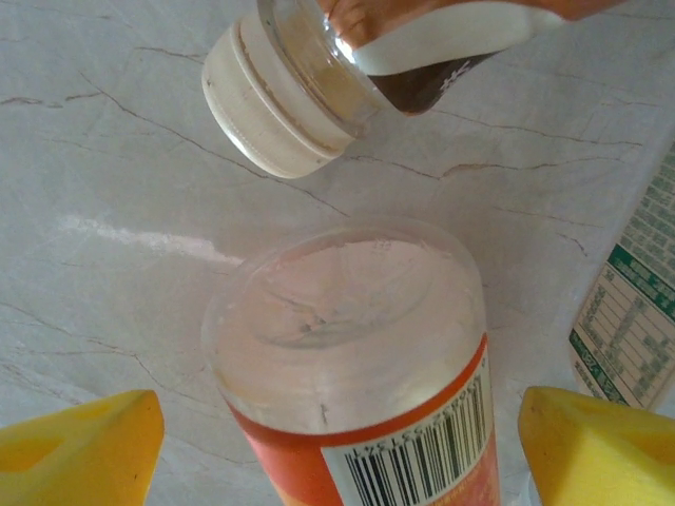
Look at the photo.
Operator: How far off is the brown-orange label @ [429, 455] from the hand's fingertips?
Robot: Approximately 2.5 centimetres
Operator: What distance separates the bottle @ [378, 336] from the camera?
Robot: Approximately 7.4 centimetres
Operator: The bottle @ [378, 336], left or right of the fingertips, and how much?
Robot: 0.7 centimetres to the right
